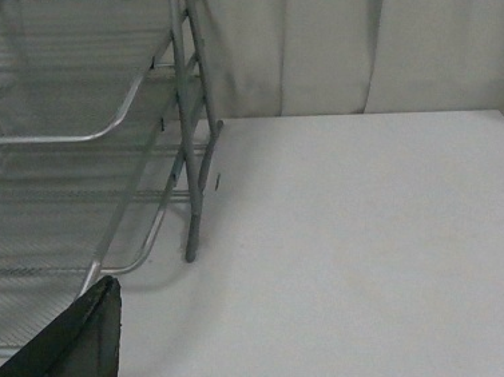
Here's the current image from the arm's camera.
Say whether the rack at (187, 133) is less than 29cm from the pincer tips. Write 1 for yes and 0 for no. 0
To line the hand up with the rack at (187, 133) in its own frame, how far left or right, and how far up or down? left 9.4cm and down 16.8cm
